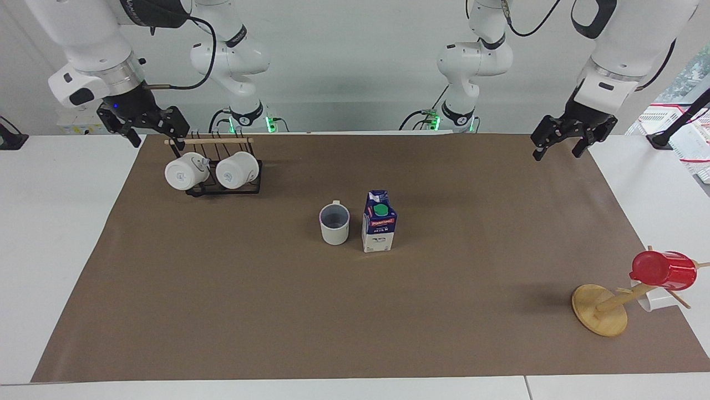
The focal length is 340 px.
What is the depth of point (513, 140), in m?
1.240
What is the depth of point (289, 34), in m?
1.571
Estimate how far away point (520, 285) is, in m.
0.916
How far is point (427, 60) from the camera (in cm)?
170.8
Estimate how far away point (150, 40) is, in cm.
155.7
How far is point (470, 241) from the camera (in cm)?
99.3
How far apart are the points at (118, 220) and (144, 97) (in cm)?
59.2
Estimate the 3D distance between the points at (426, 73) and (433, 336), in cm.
137.0
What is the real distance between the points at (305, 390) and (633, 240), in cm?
101.9
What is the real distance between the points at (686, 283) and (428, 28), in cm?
136.3
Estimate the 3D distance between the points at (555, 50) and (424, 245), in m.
1.374
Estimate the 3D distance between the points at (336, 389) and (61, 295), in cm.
74.6
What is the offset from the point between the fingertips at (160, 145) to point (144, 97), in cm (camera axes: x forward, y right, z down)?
-12.4, 4.4, -6.2
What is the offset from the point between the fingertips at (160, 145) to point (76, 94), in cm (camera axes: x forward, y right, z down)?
-19.9, -1.1, -4.5
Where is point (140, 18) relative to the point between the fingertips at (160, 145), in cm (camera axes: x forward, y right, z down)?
-18.4, 7.5, -16.6
